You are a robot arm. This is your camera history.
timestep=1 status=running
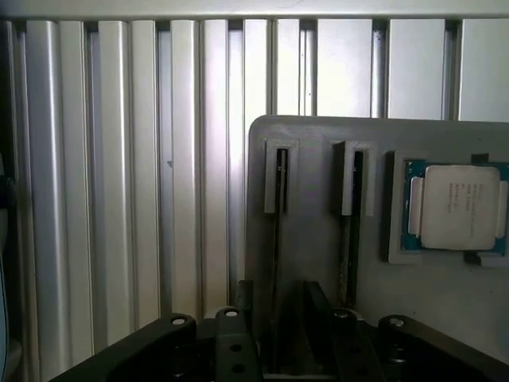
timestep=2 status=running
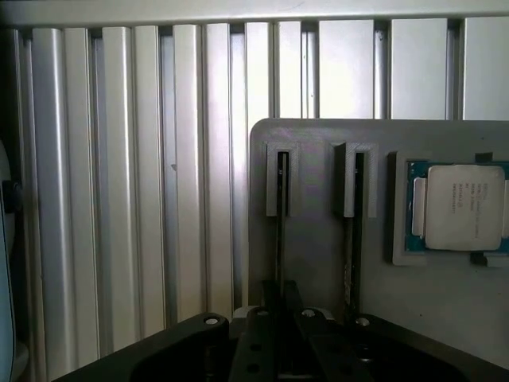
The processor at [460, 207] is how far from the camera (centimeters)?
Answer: 15.3
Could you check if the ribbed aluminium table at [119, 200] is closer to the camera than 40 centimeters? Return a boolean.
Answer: true
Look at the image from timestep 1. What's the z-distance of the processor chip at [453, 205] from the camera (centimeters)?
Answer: 15.4
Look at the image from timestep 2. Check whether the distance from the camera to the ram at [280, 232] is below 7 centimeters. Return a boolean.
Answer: false
